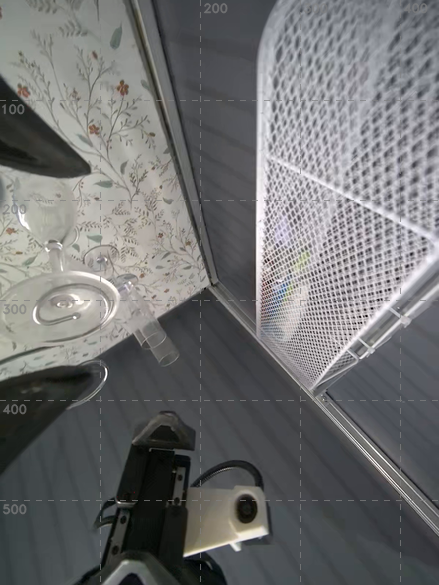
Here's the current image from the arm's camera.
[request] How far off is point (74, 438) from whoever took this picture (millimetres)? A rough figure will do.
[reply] 752 mm
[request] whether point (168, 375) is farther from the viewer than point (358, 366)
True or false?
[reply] true
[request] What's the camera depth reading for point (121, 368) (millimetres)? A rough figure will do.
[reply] 844 mm
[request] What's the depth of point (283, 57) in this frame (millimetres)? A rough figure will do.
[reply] 101 mm
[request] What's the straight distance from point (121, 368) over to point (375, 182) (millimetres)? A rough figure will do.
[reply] 879 mm
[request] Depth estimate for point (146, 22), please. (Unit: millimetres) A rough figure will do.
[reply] 322 mm
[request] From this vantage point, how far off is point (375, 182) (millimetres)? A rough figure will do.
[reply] 102 mm
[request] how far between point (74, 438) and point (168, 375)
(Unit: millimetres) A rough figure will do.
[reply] 293 mm
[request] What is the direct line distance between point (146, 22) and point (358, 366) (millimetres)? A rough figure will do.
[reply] 651 mm
